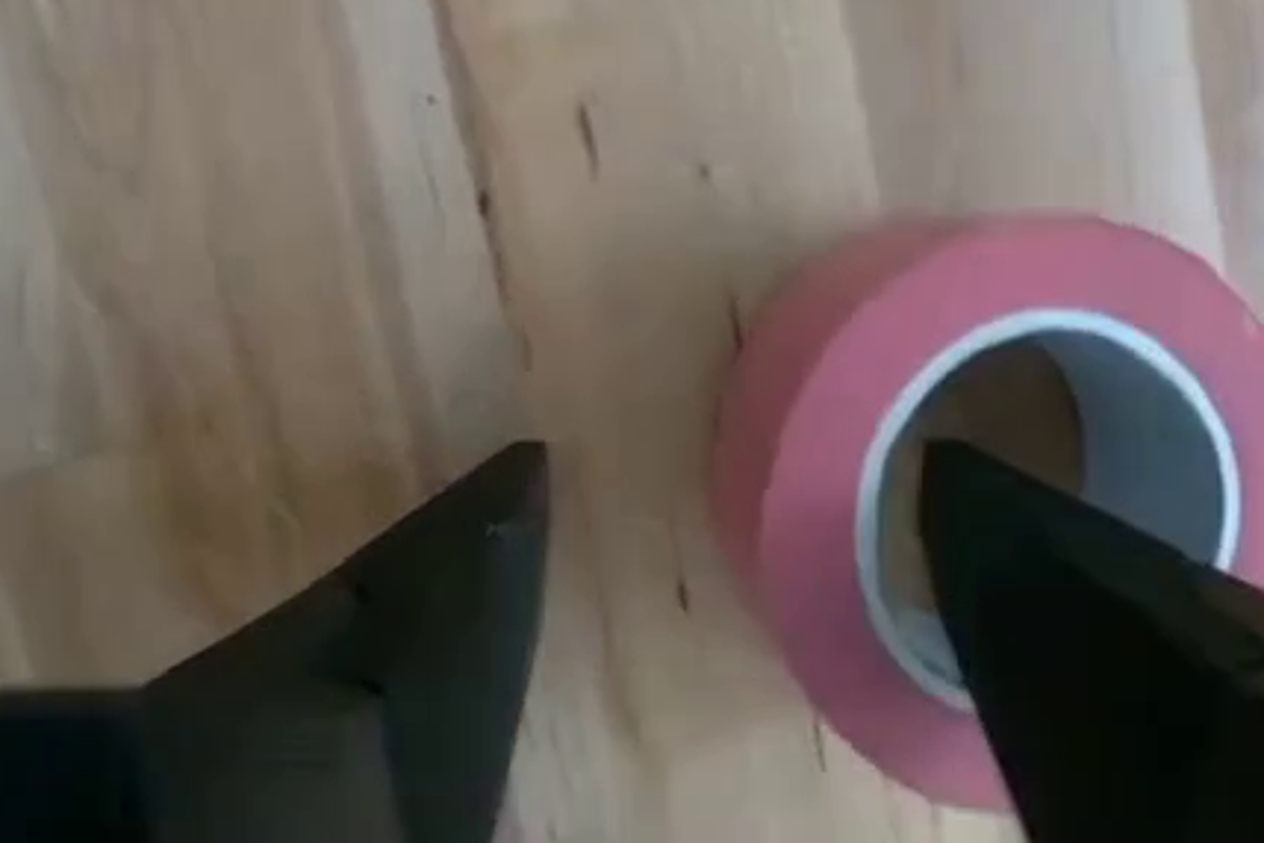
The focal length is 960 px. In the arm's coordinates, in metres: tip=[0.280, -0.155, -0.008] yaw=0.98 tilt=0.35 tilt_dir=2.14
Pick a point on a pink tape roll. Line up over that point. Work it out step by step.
Pink tape roll: pixel (811, 476)
Going straight down, the gripper lands at: (738, 480)
Gap right in the picture ~ 0.002 m
Gap up in the picture ~ 0.005 m
Picture right, in the arm's axes = (cos(yaw), sin(yaw)) = (cos(0.98), sin(0.98)) = (0.557, 0.830)
Picture up, in the arm's axes = (-sin(yaw), cos(yaw)) = (-0.830, 0.557)
Move = gap right * picture right + gap up * picture up = 0.002 * (0.557, 0.830) + 0.005 * (-0.830, 0.557) = (-0.003, 0.004) m
New position = tip + move = (0.280, -0.155) + (-0.003, 0.004) = (0.277, -0.151) m
Distance to move = sqrt((-0.003)**2 + 0.004**2) = 0.005 m
Lined up before moving (within 0.02 m)? 0.005 < 0.02, so yes
